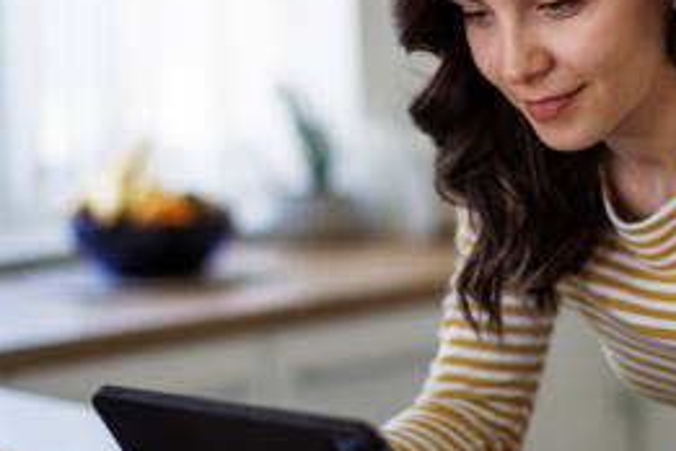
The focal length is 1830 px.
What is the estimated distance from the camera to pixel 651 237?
59.0 inches

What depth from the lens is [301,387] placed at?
3.07 meters

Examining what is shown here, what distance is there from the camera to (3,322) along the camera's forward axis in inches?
113

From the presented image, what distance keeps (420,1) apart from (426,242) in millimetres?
2333

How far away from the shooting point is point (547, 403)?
3.39 m

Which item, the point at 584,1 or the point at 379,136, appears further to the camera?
the point at 379,136

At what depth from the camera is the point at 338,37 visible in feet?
12.4

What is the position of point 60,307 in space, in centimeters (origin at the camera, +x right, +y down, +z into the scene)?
(-46, 13, 304)

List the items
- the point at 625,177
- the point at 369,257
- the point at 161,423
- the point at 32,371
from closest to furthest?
the point at 161,423, the point at 625,177, the point at 32,371, the point at 369,257

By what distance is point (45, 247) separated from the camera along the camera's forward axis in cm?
356

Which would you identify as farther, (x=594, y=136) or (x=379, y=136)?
(x=379, y=136)

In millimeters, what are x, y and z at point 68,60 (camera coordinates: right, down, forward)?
(-524, -320, 3592)

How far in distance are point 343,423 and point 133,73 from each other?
8.65 feet

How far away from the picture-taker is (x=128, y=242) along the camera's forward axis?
3.21 m

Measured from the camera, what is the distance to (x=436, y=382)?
163 centimetres

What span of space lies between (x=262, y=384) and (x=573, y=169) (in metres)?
1.50

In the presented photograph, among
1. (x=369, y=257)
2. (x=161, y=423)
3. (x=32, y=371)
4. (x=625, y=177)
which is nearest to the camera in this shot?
(x=161, y=423)

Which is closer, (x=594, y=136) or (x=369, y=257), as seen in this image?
(x=594, y=136)

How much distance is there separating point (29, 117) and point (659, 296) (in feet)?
7.61

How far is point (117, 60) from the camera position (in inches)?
143

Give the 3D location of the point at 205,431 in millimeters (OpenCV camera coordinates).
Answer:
(-86, 134, 1193)

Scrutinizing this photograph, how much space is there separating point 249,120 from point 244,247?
28 cm

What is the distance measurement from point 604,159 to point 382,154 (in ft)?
7.36
